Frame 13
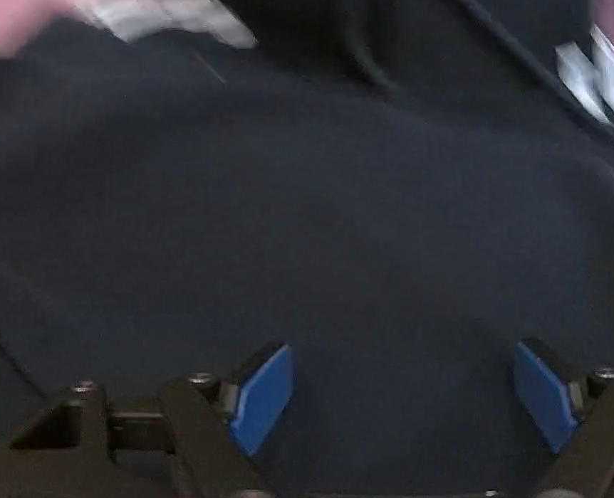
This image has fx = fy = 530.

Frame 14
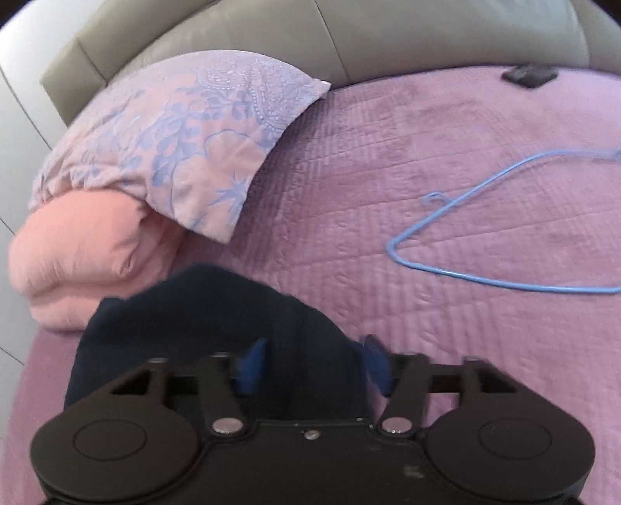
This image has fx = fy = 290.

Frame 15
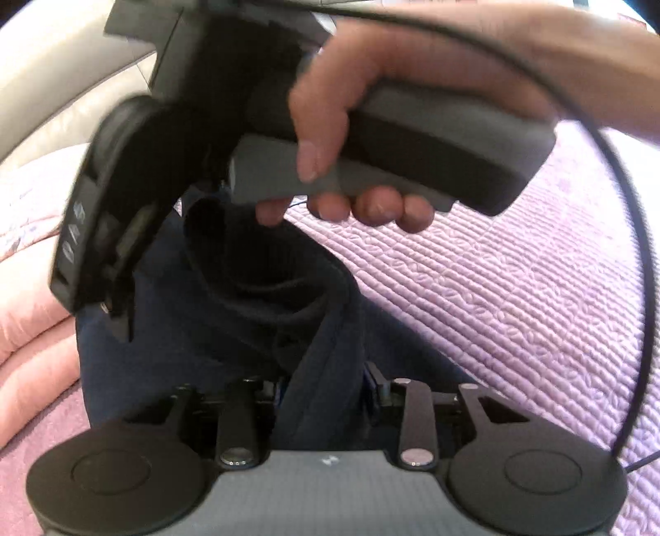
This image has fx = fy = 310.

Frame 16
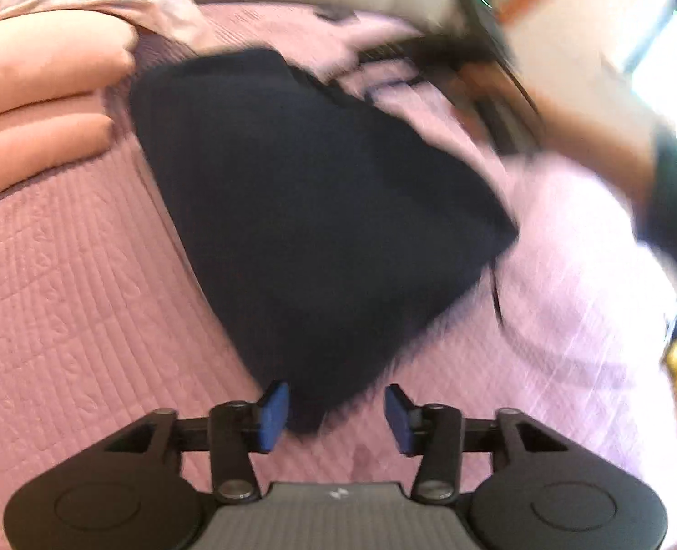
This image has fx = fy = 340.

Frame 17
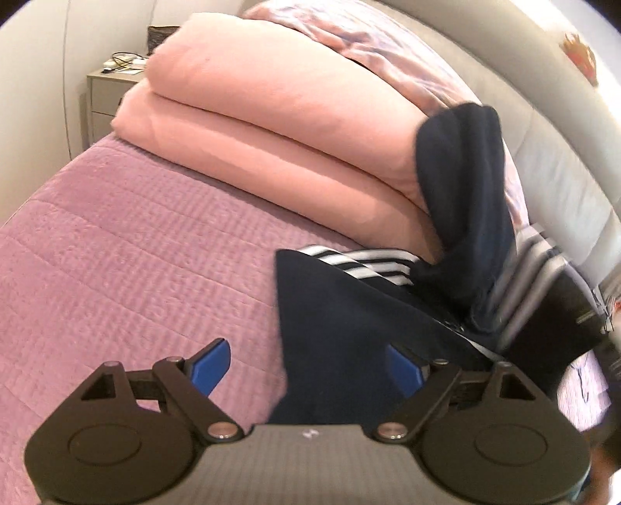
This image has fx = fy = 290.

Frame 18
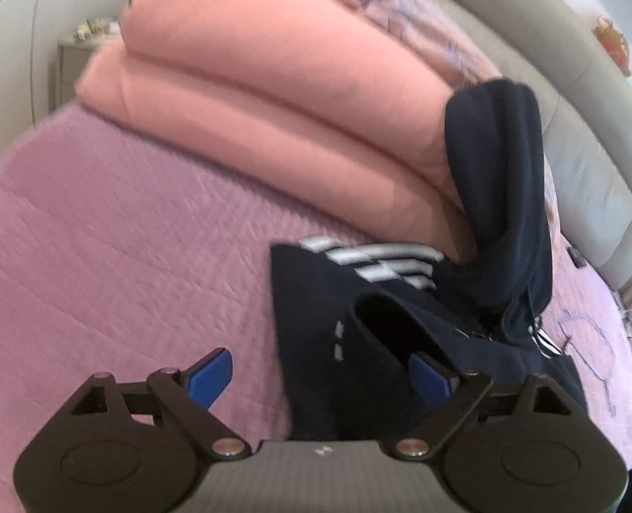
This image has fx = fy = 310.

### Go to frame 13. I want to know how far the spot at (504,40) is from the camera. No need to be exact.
26 cm

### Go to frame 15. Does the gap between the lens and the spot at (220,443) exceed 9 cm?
no

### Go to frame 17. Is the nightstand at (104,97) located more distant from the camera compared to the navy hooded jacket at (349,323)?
yes

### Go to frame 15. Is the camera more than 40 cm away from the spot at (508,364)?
no

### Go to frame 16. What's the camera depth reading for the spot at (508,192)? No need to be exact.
49 cm

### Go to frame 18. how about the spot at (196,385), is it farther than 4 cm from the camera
yes

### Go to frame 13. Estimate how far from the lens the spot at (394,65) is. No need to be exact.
29 cm

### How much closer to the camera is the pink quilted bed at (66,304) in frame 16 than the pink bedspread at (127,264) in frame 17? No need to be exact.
5 cm

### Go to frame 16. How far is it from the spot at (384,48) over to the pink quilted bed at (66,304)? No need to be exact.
34 cm

